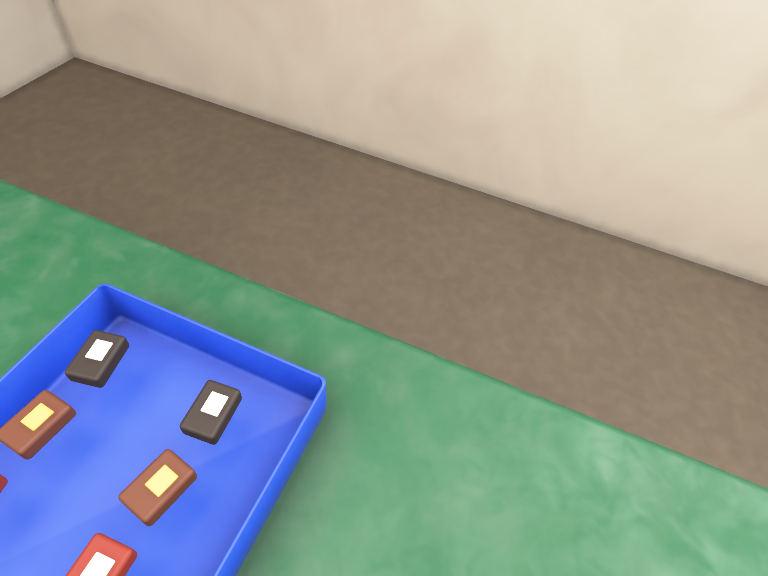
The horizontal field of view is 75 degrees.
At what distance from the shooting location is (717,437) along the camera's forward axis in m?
1.299

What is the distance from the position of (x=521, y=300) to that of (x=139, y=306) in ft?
4.158

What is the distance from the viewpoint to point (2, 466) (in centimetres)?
37.8

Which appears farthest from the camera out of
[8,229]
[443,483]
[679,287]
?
[679,287]

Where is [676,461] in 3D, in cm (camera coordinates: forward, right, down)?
(42.7, 24.8, 14.7)

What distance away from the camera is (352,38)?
1.617 m

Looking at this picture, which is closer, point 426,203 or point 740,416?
point 740,416

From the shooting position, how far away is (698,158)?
145.4 centimetres

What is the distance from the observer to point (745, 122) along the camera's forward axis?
134.1 cm

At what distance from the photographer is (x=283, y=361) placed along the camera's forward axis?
0.400m

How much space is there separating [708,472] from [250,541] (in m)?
0.374

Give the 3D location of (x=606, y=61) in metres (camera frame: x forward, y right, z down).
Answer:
(1.370, 0.607, -0.618)

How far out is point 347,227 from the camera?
5.484 feet

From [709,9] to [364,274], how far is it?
3.615 feet

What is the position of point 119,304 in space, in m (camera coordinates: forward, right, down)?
(0.451, -0.237, 0.015)

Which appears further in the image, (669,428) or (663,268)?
(663,268)

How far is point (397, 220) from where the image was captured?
1.711 meters

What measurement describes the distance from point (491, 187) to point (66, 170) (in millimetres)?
1488

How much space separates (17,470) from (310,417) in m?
0.223

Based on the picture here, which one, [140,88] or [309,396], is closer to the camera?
[309,396]

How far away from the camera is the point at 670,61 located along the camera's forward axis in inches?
51.57

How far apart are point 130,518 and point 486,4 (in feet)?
4.835

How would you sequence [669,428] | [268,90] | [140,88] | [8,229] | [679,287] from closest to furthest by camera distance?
[8,229] → [669,428] → [679,287] → [268,90] → [140,88]
